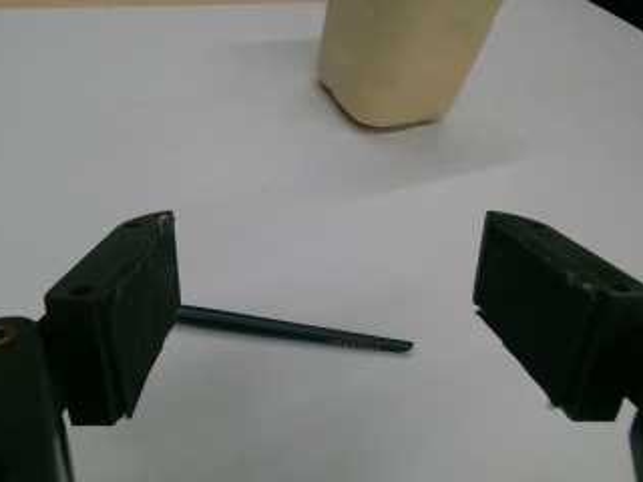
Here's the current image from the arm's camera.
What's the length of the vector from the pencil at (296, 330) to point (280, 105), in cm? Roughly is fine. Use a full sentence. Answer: The distance from the pencil at (296, 330) to point (280, 105) is 17 cm.
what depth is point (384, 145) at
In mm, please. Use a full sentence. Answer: Point (384, 145) is at a depth of 290 mm.
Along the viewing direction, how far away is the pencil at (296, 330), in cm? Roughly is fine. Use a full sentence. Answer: The depth of the pencil at (296, 330) is 19 cm.
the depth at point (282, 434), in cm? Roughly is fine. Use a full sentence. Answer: Point (282, 434) sits 16 cm from the camera.
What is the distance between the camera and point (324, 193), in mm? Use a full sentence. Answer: From the lens, point (324, 193) is about 250 mm away.
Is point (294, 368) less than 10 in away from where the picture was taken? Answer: Yes.
